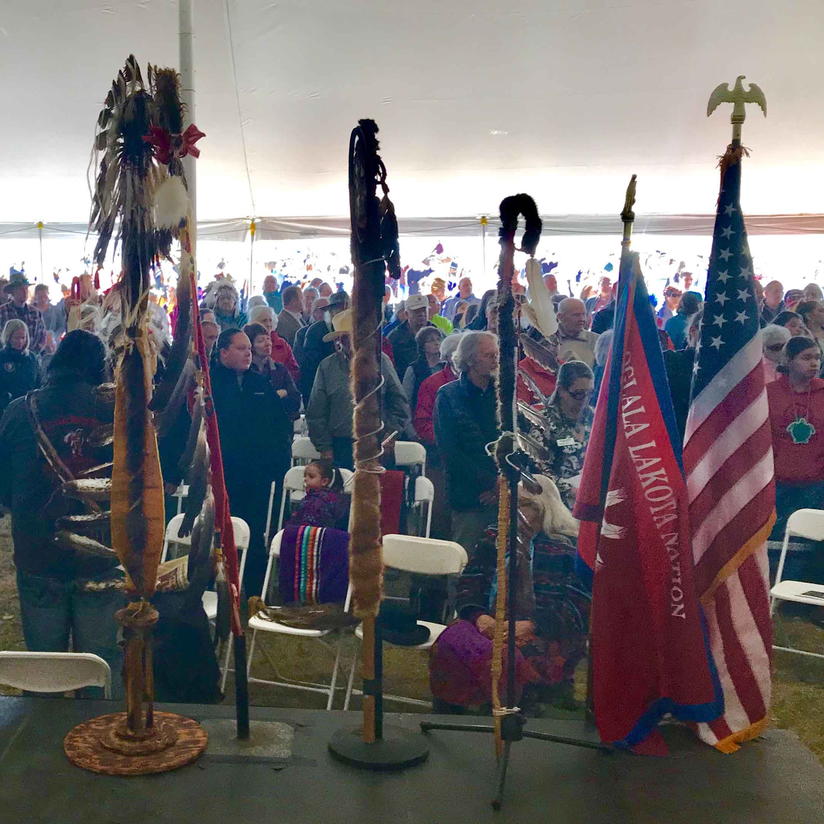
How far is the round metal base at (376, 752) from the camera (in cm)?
240.2
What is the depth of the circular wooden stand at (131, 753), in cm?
239.6
